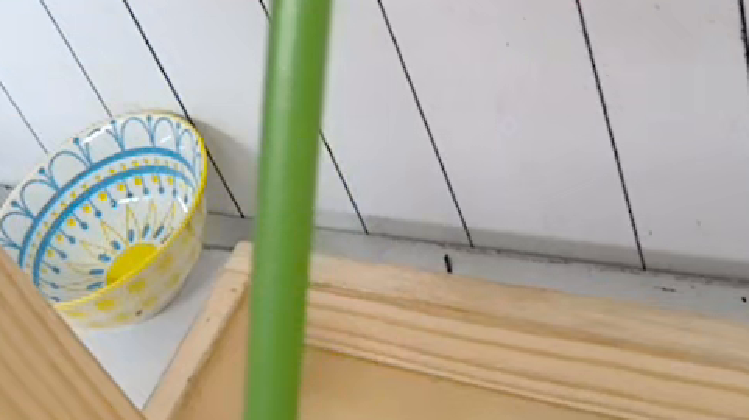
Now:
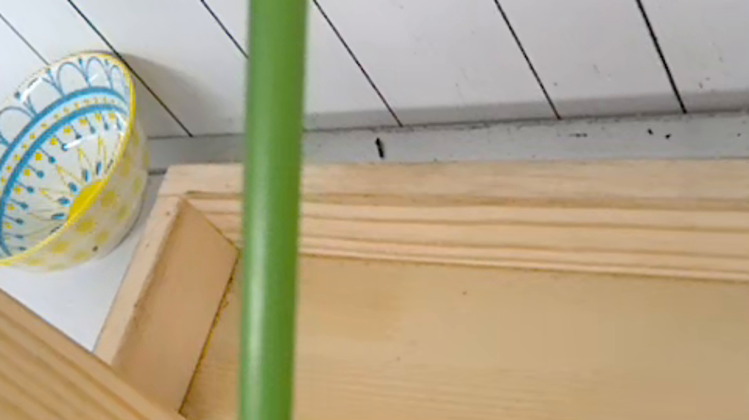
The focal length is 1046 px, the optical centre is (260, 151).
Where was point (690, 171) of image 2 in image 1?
out of view
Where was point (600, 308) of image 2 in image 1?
out of view
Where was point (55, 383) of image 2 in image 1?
out of view
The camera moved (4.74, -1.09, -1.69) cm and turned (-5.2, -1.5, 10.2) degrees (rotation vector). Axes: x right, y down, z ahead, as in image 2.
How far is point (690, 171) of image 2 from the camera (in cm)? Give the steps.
Match in image 1: out of view, so can't triangulate
Depth by eye ≈ 32.7 cm
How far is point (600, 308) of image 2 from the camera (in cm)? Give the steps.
Match in image 1: out of view, so can't triangulate
Depth by eye ≈ 37.2 cm
